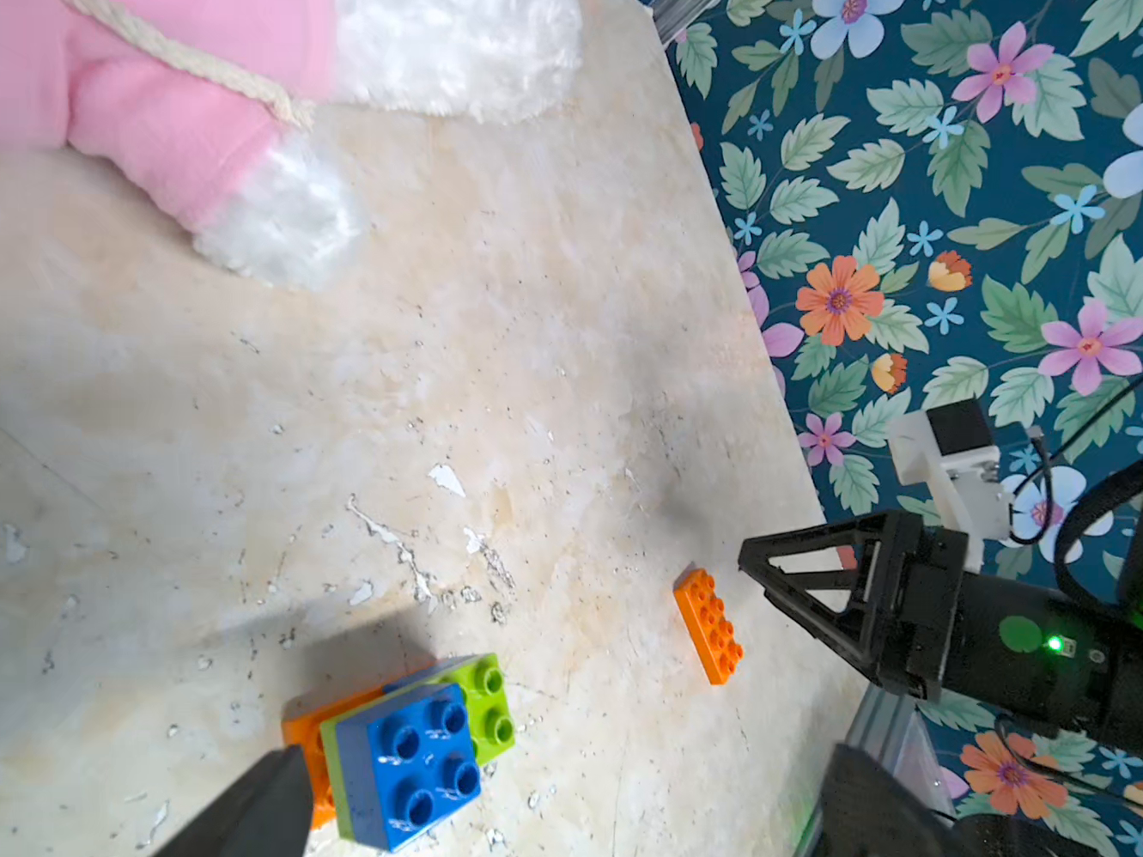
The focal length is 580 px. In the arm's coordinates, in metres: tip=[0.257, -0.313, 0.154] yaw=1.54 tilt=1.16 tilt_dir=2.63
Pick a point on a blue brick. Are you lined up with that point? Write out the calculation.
Blue brick: at (406, 743)
Going straight down, the gripper lands at: (252, 776)
Offset right in the picture: about 0.018 m
Offset up in the picture: about 0.008 m
Picture right, in the arm's axes = (cos(yaw), sin(yaw)) = (cos(1.54), sin(1.54)) = (0.031, 1.000)
Picture up, in the arm's axes = (-sin(yaw), cos(yaw)) = (-1.000, 0.031)
Move = offset right * picture right + offset up * picture up = 0.018 * (0.031, 1.000) + 0.008 * (-1.000, 0.031) = (-0.007, 0.018) m
Target = tip + move = (0.257, -0.313) + (-0.007, 0.018) = (0.250, -0.295) m
Length of the move = sqrt((-0.007)^2 + 0.018^2) = 0.019 m
Lined up (within 0.02 m)? 0.019 < 0.02, so yes
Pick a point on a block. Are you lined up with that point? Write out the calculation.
Block: at (720, 653)
Going straight down, the gripper lands at: (252, 776)
Offset right in the picture: about 0.278 m
Offset up in the picture: about 0.066 m
Picture right, in the arm's axes = (cos(yaw), sin(yaw)) = (cos(1.54), sin(1.54)) = (0.031, 1.000)
Picture up, in the arm's axes = (-sin(yaw), cos(yaw)) = (-1.000, 0.031)
Move = offset right * picture right + offset up * picture up = 0.278 * (0.031, 1.000) + 0.066 * (-1.000, 0.031) = (-0.057, 0.280) m
Target = tip + move = (0.257, -0.313) + (-0.057, 0.280) = (0.200, -0.033) m
Length of the move = sqrt((-0.057)^2 + 0.280^2) = 0.286 m
Lined up (within 0.02 m)? 0.286 >= 0.02, so no
